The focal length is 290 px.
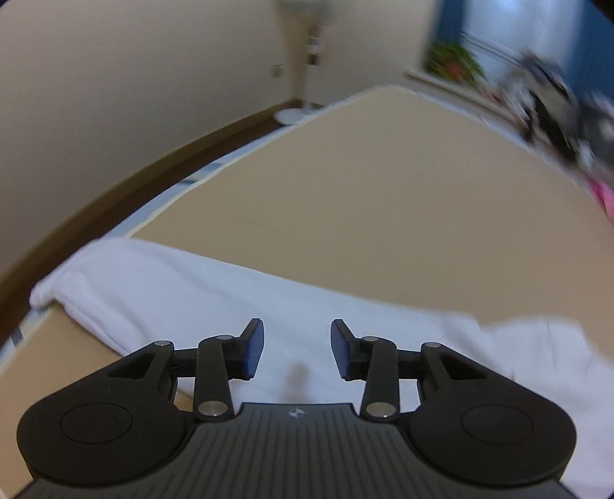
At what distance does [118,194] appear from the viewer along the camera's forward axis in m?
1.18

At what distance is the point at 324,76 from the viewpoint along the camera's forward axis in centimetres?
172.3

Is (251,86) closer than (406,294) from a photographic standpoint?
No

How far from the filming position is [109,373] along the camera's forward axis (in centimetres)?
6.7

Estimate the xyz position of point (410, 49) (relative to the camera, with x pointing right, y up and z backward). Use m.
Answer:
(0.685, 1.311, -1.387)

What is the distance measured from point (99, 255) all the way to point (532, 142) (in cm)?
204.7

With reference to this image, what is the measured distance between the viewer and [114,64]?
2.662 feet

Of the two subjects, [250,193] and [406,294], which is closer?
[406,294]

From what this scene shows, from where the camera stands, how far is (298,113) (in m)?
1.82

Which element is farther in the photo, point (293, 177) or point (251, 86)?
point (251, 86)

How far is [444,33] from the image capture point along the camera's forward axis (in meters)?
1.53

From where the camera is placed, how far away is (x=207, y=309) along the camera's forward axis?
23.0 cm

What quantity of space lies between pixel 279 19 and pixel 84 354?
6.435ft

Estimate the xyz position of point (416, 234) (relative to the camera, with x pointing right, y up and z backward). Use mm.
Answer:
(144, 27, -341)

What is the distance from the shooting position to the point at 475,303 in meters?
0.28

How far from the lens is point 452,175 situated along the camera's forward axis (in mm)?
481

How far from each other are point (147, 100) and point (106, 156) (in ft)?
1.06

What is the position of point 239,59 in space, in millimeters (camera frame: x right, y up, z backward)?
(-358, 1124, -1338)

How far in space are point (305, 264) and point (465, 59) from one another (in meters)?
2.18

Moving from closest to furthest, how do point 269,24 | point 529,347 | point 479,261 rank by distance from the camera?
point 529,347
point 479,261
point 269,24

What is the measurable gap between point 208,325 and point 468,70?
7.483 ft

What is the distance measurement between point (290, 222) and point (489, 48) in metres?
2.47

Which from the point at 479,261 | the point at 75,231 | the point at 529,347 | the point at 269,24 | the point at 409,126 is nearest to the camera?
the point at 529,347
